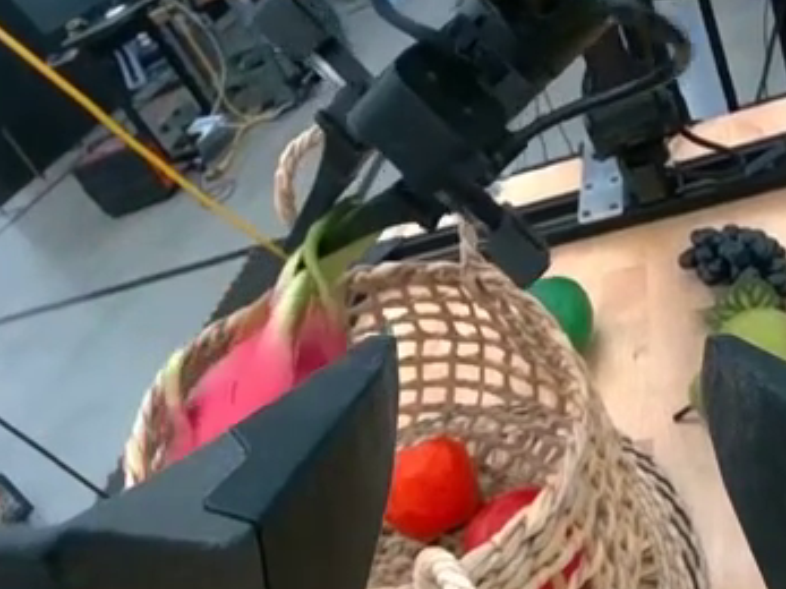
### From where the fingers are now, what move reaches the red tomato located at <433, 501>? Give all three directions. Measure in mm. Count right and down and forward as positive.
-57, 297, 329

